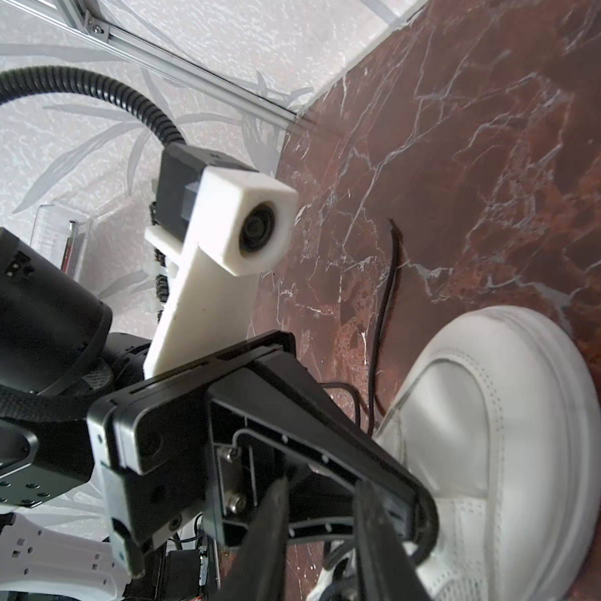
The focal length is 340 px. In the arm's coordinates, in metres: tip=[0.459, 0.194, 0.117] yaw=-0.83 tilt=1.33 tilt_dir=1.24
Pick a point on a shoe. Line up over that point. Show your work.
Shoe: pixel (498, 442)
Going straight down, the gripper lands at: (407, 499)
Offset right in the picture ≈ 0.016 m
Offset up in the picture ≈ 0.016 m
Picture right, in the arm's axes = (cos(yaw), sin(yaw)) = (cos(-0.83), sin(-0.83)) = (0.675, -0.738)
Picture up, in the arm's axes = (-sin(yaw), cos(yaw)) = (0.738, 0.675)
Move = offset right × picture right + offset up × picture up = 0.016 × (0.675, -0.738) + 0.016 × (0.738, 0.675) = (0.023, -0.001) m
Target = tip + move = (0.459, 0.194) + (0.023, -0.001) = (0.482, 0.193) m
Length of the move = √(0.023² + (-0.001)²) = 0.023 m
Lined up before moving (within 0.02 m)? 0.023 ≥ 0.02, so no
